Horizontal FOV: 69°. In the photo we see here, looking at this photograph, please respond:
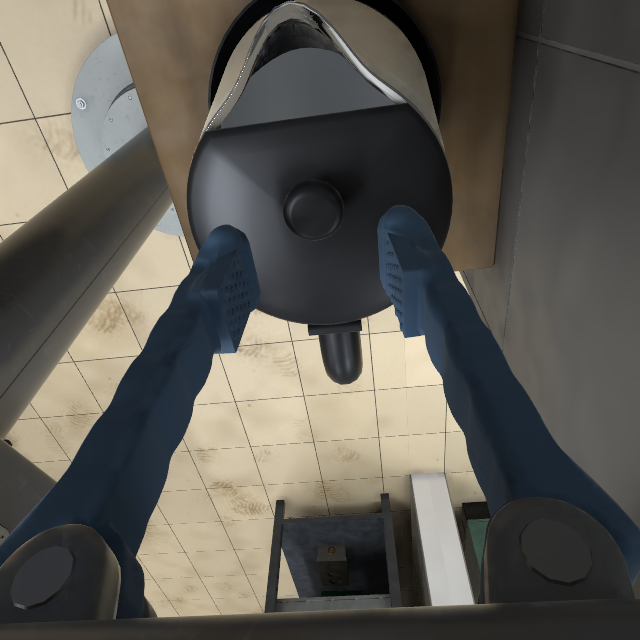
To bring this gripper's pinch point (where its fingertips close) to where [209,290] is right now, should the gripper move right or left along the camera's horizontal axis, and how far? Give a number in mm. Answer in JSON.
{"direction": "left", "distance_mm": 32}

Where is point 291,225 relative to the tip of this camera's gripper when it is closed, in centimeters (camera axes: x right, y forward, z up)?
(-1.0, 0.8, 1.4)

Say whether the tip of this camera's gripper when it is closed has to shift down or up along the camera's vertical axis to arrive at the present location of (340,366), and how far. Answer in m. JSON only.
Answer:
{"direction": "down", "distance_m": 0.050}

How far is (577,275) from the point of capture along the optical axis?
292mm

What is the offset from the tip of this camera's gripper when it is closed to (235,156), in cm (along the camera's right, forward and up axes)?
(-3.3, 1.4, 4.3)

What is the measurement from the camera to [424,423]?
1.918 meters

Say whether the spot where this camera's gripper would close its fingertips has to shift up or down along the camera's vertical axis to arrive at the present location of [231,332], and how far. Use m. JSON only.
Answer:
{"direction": "down", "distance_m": 0.027}

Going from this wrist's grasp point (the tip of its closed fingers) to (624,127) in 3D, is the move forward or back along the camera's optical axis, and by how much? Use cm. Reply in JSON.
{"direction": "forward", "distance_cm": 5.3}

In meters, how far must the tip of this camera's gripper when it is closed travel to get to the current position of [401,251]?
0.040

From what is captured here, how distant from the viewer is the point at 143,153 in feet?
3.087

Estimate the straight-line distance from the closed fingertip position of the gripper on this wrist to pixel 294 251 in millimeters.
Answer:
38

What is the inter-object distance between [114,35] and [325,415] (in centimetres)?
141.9

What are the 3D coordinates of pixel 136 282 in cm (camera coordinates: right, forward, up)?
(-60.6, 154.6, 12.4)

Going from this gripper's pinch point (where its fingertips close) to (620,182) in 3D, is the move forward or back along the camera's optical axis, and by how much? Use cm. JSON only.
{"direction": "forward", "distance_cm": 6.0}

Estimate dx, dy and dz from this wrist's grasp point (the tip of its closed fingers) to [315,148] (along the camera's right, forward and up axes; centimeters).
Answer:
(0.0, 1.1, 4.5)

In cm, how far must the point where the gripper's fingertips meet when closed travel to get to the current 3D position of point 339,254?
3.8

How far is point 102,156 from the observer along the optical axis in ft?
4.131

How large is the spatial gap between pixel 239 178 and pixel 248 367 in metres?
1.599

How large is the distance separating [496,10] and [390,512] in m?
2.102

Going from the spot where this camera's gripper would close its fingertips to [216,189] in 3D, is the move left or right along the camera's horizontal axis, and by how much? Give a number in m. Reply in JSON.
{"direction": "left", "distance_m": 0.042}
